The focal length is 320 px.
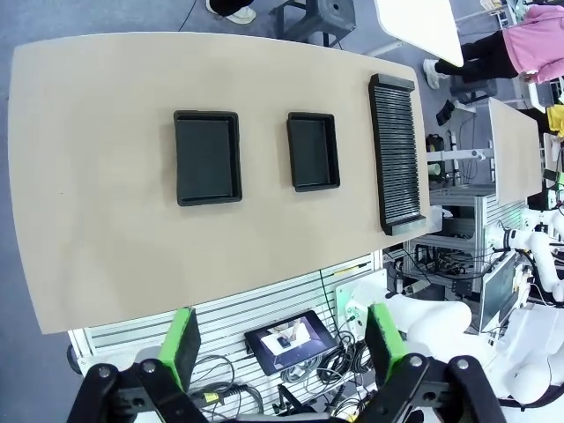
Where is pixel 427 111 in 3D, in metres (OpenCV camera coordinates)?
(1.333, -0.950, 2.590)

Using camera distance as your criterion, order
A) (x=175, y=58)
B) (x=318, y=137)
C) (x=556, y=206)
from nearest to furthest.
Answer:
(x=175, y=58) < (x=318, y=137) < (x=556, y=206)

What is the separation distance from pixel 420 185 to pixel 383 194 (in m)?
0.217

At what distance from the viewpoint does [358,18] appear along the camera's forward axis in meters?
2.002

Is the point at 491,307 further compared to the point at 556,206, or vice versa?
the point at 556,206

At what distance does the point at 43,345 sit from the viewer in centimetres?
114.4

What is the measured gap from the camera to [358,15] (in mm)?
2000

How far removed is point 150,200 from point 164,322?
345mm

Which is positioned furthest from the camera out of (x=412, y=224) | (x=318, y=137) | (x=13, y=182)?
(x=412, y=224)

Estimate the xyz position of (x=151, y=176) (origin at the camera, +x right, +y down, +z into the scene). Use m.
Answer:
(-0.261, -0.077, 0.594)

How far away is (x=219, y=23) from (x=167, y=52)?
3.747ft

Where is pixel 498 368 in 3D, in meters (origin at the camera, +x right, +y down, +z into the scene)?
(0.525, 0.372, 0.577)

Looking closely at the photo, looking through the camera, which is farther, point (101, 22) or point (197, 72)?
point (101, 22)

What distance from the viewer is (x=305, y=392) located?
1.007 m

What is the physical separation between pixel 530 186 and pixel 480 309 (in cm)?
100.5

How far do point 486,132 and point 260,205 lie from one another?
373.7 cm

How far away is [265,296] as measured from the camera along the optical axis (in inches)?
35.63

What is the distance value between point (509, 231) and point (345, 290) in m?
1.250

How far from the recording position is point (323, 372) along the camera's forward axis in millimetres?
1043

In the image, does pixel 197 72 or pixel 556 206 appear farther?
pixel 556 206

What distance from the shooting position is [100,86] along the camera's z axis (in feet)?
1.710

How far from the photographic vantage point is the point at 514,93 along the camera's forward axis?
367.3 centimetres

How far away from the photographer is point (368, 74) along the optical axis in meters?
0.872
